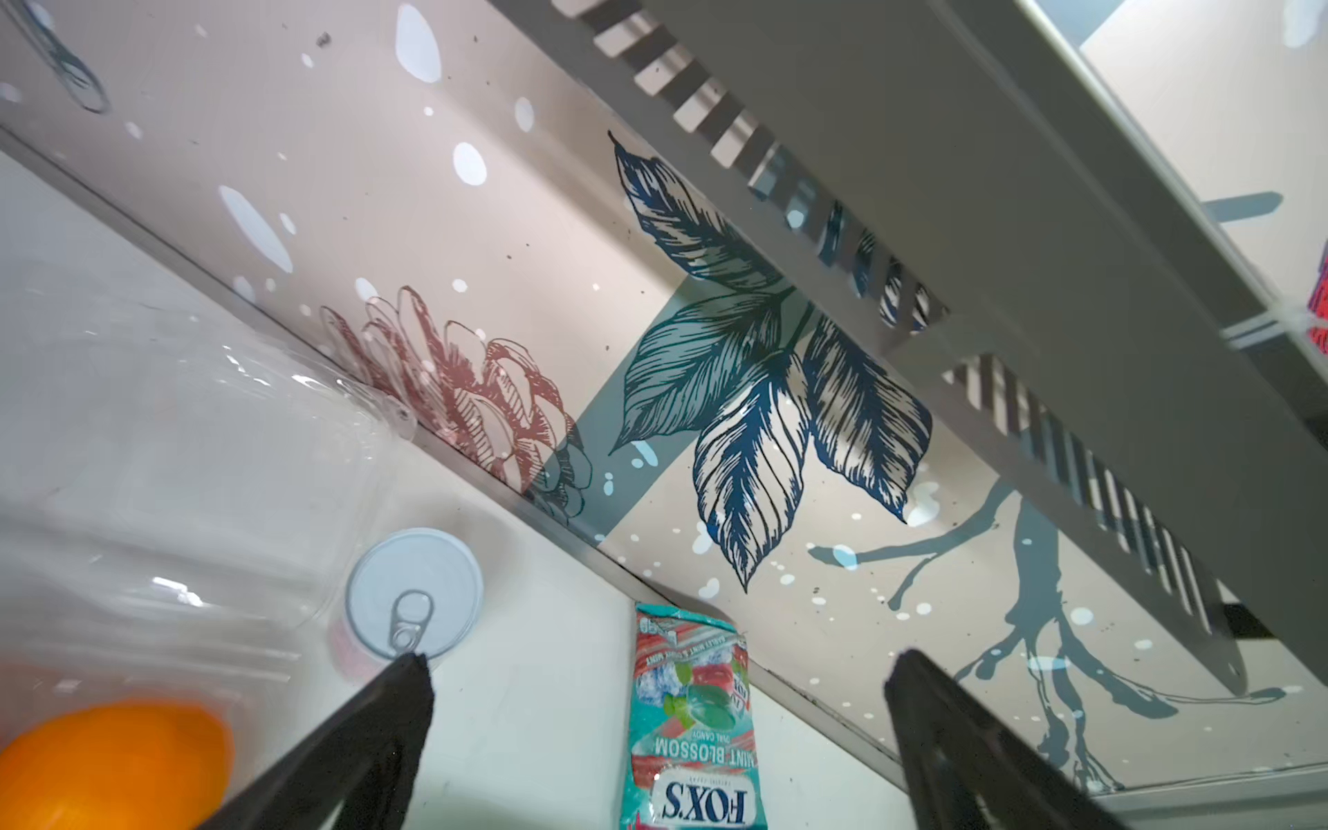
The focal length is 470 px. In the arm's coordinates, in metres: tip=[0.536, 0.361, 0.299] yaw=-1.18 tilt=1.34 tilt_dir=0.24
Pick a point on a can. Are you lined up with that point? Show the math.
Can: pixel (413, 592)
Going straight down, the gripper lands: below the picture
Error right in the picture ≈ -0.037 m
Error up in the picture ≈ 0.097 m
Picture right, in the arm's axes = (cos(yaw), sin(yaw)) = (cos(-1.18), sin(-1.18)) = (0.381, -0.925)
Picture up, in the arm's axes = (-sin(yaw), cos(yaw)) = (0.925, 0.381)
Move = error right × picture right + error up × picture up = -0.037 × (0.381, -0.925) + 0.097 × (0.925, 0.381) = (0.076, 0.071) m
Goal = tip + move = (0.536, 0.361) + (0.076, 0.071) = (0.612, 0.432) m
Distance to move = √(0.076² + 0.071²) = 0.104 m
Lined up (within 0.02 m)? 0.104 ≥ 0.02, so no
